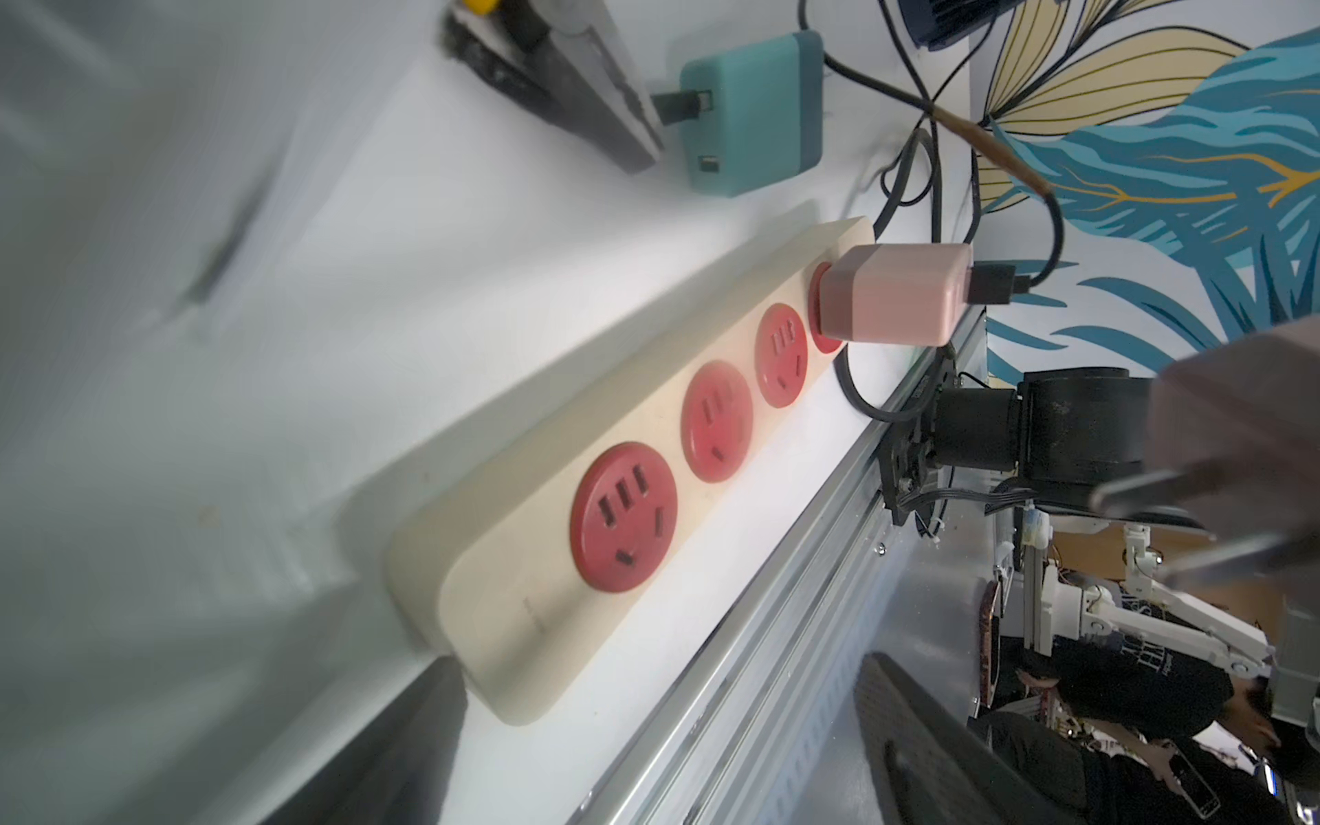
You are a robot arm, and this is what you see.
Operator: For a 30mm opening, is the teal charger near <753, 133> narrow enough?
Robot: No
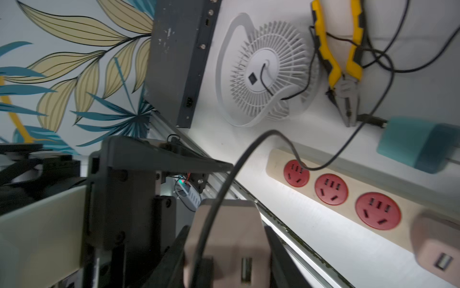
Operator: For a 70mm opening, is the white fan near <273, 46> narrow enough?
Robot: No
